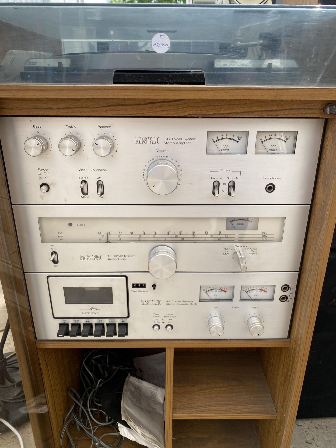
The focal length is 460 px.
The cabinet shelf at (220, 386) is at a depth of 30.6 inches.
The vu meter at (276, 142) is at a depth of 23.2 inches.
